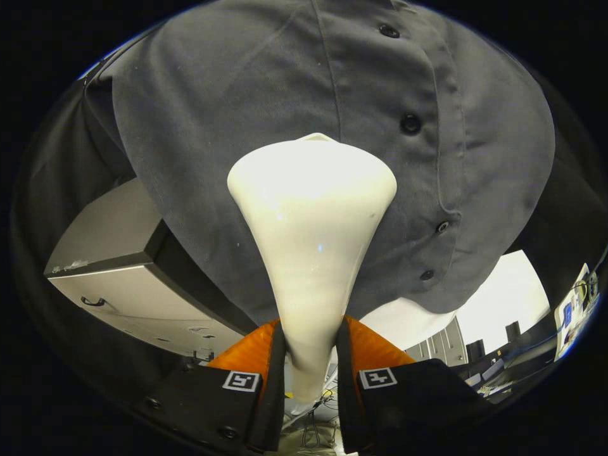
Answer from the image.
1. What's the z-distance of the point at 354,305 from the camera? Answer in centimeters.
About 23.7 cm.
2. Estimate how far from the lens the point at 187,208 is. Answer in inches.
Looks like 5.0 in.
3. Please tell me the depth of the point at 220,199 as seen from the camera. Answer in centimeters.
13.3 cm or so.
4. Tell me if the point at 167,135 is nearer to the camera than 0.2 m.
yes
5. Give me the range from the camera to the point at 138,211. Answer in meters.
The camera is 0.197 m from the point at 138,211.
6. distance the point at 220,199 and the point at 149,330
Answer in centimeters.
~51.7 cm
